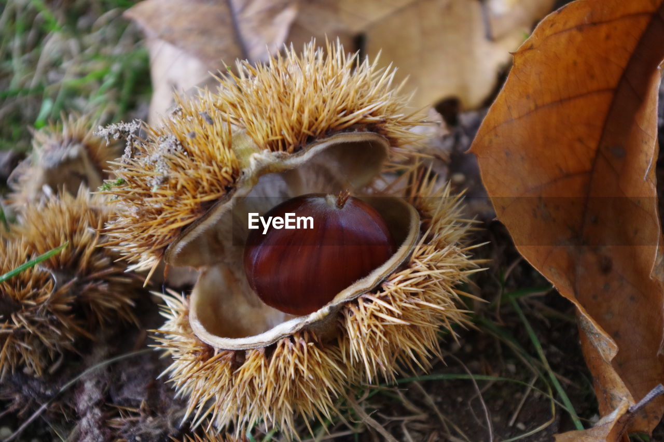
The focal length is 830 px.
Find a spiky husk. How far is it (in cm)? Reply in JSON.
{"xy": [336, 360], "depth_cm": 17.4}
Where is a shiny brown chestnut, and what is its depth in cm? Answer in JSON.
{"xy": [315, 251], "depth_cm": 16.8}
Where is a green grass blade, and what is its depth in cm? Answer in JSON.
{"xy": [547, 366], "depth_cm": 18.6}
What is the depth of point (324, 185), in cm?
19.2
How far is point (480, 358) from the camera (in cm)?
19.4
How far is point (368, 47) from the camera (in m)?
0.221
